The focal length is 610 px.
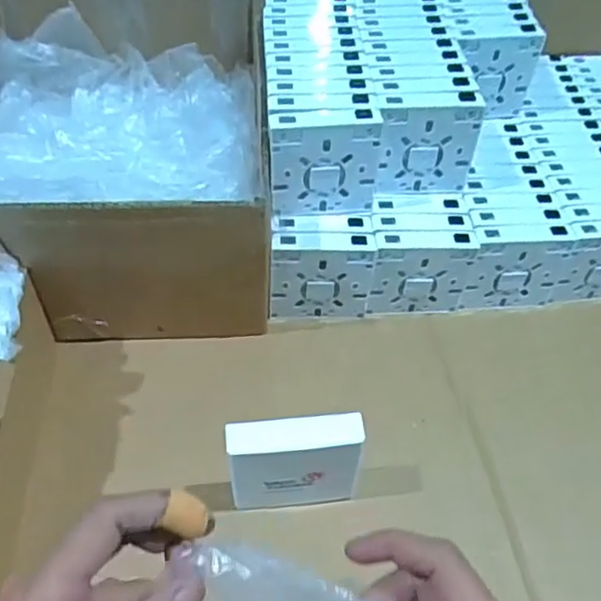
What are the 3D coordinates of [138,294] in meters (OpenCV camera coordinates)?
(-0.131, -0.005, 0.495)

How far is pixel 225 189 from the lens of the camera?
0.461m

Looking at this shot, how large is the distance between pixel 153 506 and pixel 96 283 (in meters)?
0.264

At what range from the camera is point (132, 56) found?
0.644m

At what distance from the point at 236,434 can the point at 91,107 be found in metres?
0.428

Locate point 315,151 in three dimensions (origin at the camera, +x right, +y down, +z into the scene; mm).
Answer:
(12, -115, 473)

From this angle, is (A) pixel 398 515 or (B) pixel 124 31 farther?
(B) pixel 124 31

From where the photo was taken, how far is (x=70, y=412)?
0.522 metres

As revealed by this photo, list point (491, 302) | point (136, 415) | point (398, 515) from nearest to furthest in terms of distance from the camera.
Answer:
point (398, 515) < point (136, 415) < point (491, 302)

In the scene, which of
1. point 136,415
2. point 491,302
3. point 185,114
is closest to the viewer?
point 136,415

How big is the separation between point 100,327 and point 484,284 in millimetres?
338

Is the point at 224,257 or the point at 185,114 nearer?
the point at 224,257

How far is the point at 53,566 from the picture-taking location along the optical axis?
236 mm

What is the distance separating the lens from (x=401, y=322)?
552 millimetres

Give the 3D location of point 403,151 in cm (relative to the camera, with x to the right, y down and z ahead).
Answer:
(8.7, -12.5, 51.4)

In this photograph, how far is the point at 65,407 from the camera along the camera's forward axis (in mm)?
518

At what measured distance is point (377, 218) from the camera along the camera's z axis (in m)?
0.524

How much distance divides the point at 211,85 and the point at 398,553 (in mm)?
510

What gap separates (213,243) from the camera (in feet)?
1.520

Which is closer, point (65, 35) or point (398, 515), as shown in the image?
point (398, 515)

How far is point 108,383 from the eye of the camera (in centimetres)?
55.8

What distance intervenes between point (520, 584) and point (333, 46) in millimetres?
448

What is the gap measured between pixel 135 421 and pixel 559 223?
0.392 metres
